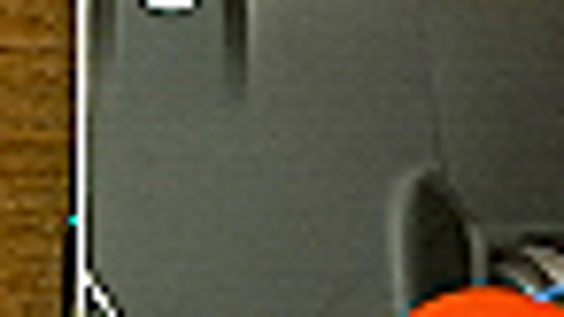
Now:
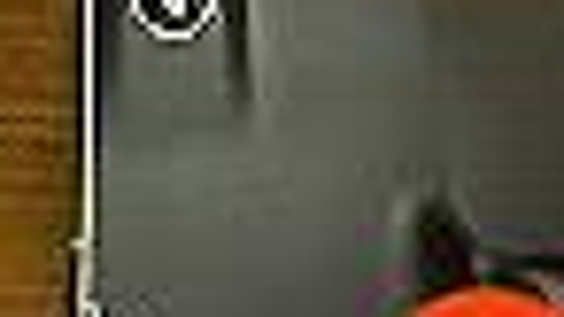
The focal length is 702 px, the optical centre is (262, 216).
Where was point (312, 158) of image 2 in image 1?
[309, 131]
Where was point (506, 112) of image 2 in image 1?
[502, 87]
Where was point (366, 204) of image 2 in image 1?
[364, 178]
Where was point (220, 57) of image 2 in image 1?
[218, 28]
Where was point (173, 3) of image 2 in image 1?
out of view
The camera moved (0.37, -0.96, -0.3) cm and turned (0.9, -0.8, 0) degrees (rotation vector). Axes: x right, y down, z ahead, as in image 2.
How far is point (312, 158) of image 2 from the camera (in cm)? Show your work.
In image 1: (309, 131)
Lens distortion: small
With the camera's turn undone = (309, 131) rotated by (-0.9, 0.8, 0) degrees = (319, 142)
Disparity in y = 142 - 158 = -16 px
Pixels from centre = 142 - 216 = -74 px
Depth = (focal length * move down - pixels from centre * move ahead) / disparity = (702 * (-0.96) - (-74) * (-0.3)) / (-16) = (-673.92 - 22.2) / (-16) = -696.12 / (-16) = 43.5 cm
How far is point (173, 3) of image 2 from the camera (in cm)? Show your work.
In image 1: out of view, so can't triangulate
Depth by eye ~ 44.3 cm
